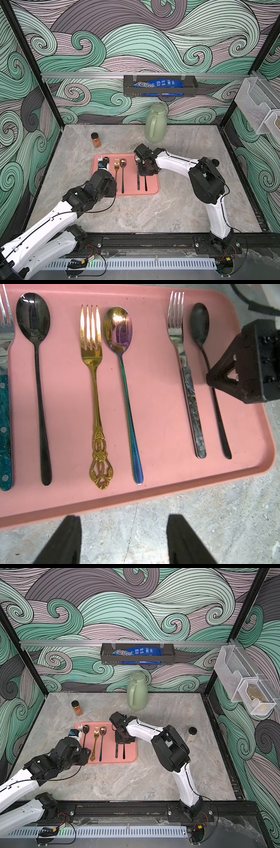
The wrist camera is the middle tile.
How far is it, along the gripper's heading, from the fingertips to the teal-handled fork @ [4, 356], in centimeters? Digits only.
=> 16.8
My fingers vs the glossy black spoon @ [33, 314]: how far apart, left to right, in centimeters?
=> left 10.9
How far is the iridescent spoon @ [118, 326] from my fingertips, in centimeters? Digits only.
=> 21.4
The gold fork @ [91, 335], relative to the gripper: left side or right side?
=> left
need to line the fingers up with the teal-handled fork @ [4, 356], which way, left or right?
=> left
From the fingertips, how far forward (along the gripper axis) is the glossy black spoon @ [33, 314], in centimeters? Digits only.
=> 19.5
